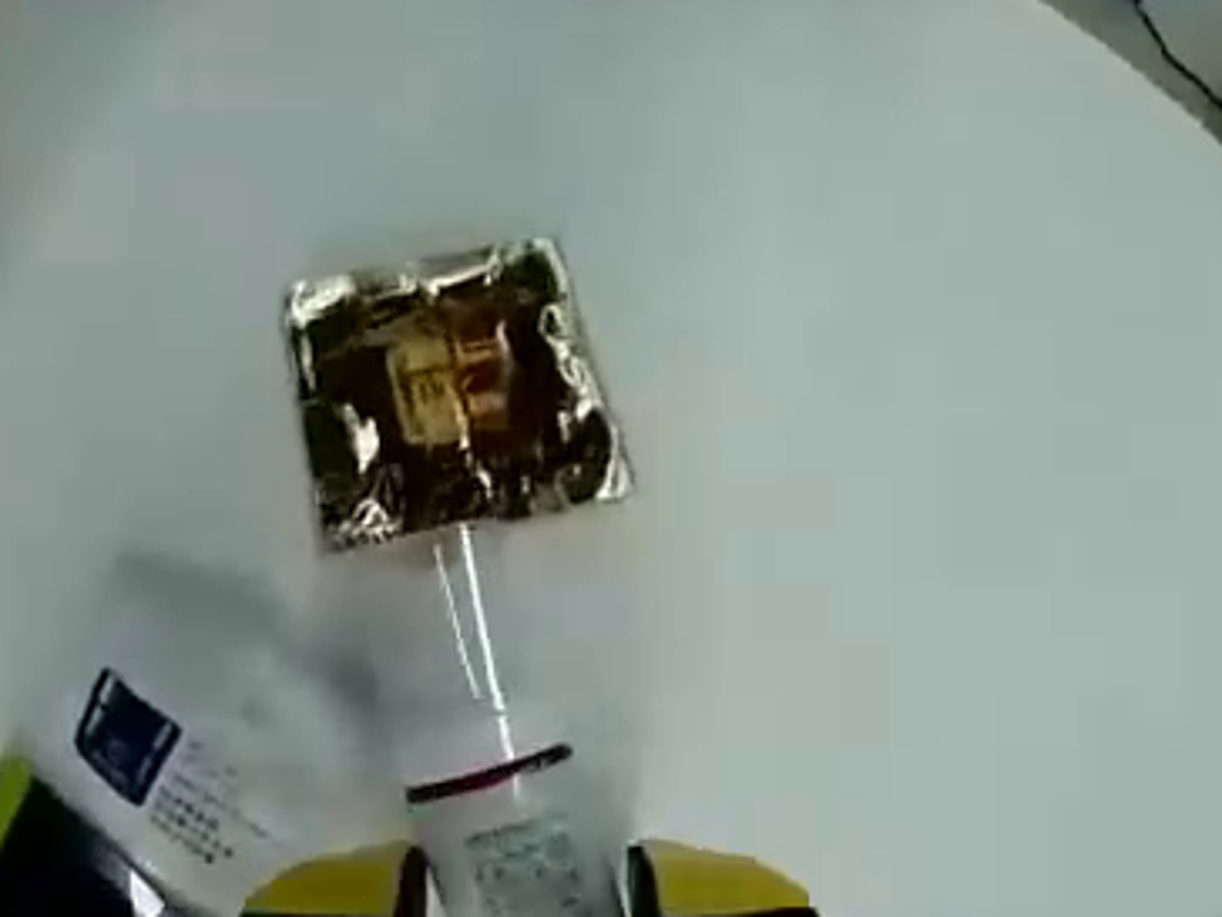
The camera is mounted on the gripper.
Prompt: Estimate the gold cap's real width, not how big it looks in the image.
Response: 2.5 in

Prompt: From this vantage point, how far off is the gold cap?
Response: 5.6 in

